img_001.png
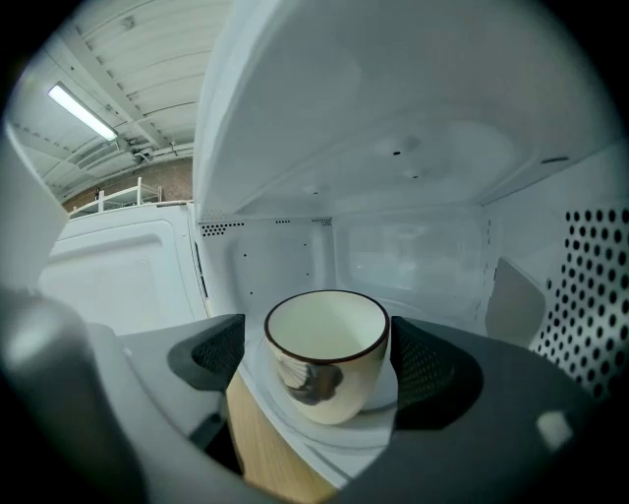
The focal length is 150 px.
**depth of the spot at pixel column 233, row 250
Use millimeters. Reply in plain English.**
In camera coordinates, the spot at pixel column 233, row 250 has a depth of 201 mm.

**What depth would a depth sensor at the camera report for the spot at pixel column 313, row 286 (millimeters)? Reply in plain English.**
Looking through the camera, the spot at pixel column 313, row 286 is about 323 mm away.

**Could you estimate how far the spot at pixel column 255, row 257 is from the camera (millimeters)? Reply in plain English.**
The picture puts the spot at pixel column 255, row 257 at a depth of 229 mm.

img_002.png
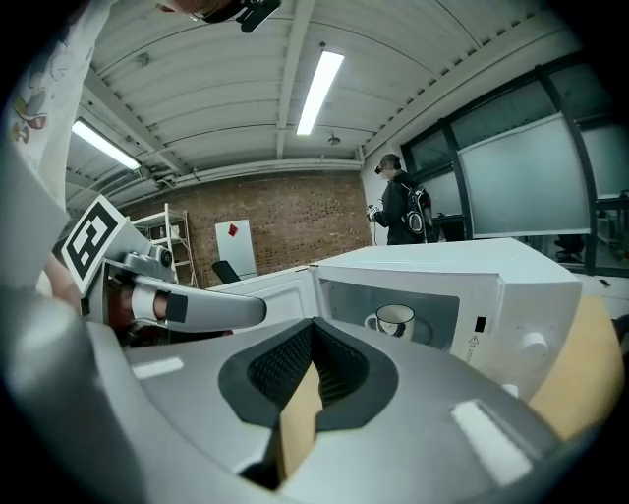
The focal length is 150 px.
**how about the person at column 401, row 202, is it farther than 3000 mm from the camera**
no

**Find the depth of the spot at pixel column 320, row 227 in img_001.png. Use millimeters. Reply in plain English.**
Measured from the camera, the spot at pixel column 320, row 227 in img_001.png is 326 mm away.

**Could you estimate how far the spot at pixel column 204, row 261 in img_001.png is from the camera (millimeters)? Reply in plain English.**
The distance between the lens and the spot at pixel column 204, row 261 in img_001.png is 169 mm.

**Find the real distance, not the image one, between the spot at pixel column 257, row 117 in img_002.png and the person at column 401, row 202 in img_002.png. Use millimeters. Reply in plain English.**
The distance of the spot at pixel column 257, row 117 in img_002.png from the person at column 401, row 202 in img_002.png is about 2289 mm.

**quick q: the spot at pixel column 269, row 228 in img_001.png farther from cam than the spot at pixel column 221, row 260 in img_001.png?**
yes

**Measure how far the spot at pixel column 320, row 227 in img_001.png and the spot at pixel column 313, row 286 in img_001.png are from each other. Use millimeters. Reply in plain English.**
The Euclidean distance from the spot at pixel column 320, row 227 in img_001.png to the spot at pixel column 313, row 286 in img_001.png measures 132 mm.

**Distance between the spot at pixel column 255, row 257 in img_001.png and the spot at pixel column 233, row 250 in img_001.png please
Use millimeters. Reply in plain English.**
The Euclidean distance from the spot at pixel column 255, row 257 in img_001.png to the spot at pixel column 233, row 250 in img_001.png measures 38 mm.

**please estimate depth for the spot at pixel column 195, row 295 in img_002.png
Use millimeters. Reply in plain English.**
The estimated depth of the spot at pixel column 195, row 295 in img_002.png from the camera is 83 mm.

